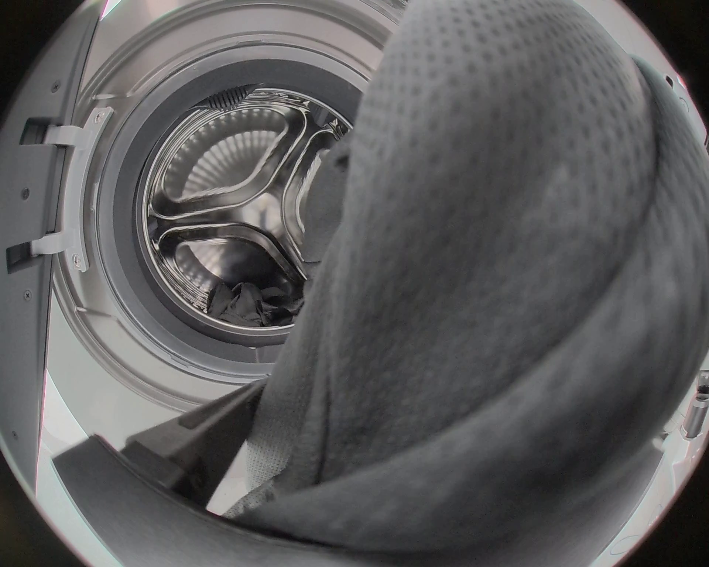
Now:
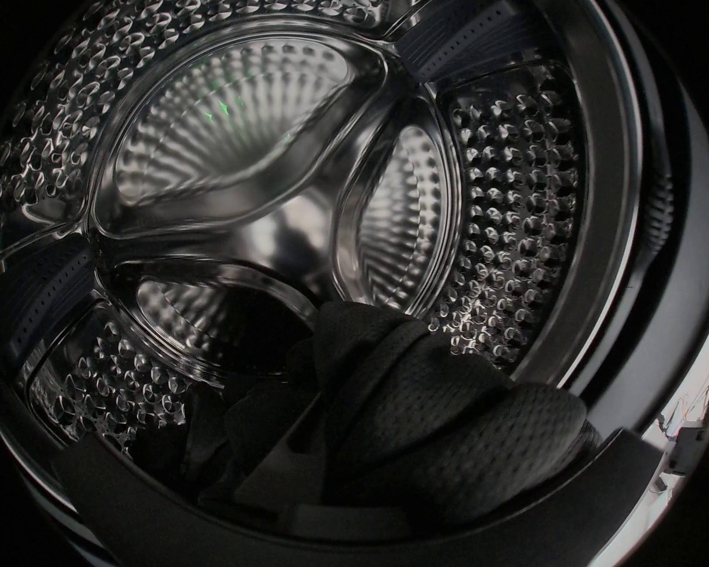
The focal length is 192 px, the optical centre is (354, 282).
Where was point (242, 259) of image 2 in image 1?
[242, 222]
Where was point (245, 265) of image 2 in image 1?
[243, 226]
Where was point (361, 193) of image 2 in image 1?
[299, 187]
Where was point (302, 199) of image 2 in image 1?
[268, 193]
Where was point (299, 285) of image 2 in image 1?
[268, 234]
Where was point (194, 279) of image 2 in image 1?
[214, 236]
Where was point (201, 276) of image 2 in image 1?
[218, 234]
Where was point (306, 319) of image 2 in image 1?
[273, 254]
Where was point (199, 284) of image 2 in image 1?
[217, 239]
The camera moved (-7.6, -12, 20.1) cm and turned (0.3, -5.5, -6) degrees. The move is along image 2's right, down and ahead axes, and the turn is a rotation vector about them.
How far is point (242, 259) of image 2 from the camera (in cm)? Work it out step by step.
Match in image 1: (242, 222)
Lens distortion: too large to triangulate
Depth ≈ 17.2 cm
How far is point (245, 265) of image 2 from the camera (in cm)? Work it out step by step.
Match in image 1: (243, 226)
Lens distortion: too large to triangulate
Depth ≈ 17.6 cm
